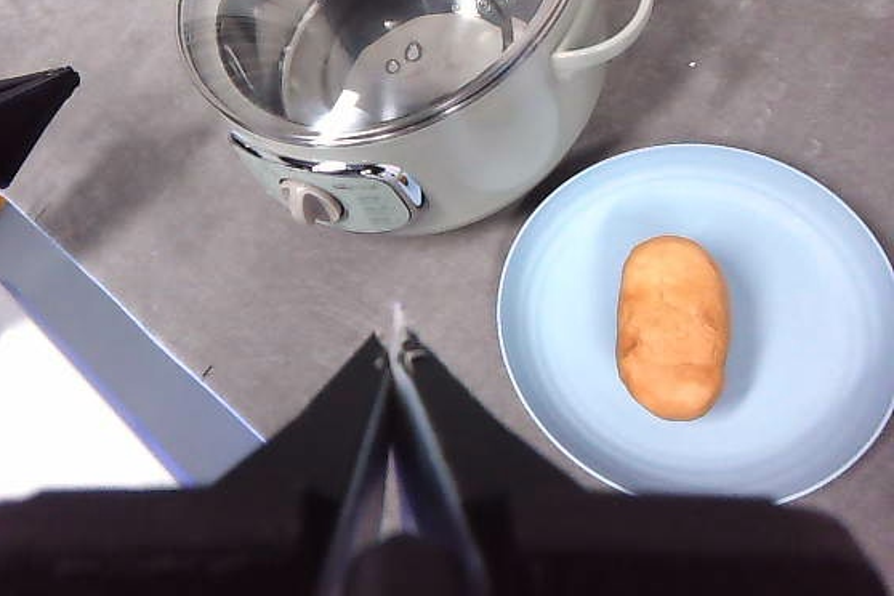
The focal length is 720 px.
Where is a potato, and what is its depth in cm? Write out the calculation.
Position in the image: (675, 324)
Edges: (670, 418), (677, 236)
Apparent size = √((677 − 670)² + (418 − 236)²) = 182 px
Physical size ≈ 9.0 cm
Depth = focal length × physical size / apparent size = 720 × 9.0 / 182 = 35.6 cm
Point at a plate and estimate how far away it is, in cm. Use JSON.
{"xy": [798, 260], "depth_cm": 39.2}
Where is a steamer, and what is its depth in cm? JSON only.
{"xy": [510, 146], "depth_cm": 38.9}
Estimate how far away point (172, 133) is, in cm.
58.0
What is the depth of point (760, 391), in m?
0.373
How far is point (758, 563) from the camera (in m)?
0.053
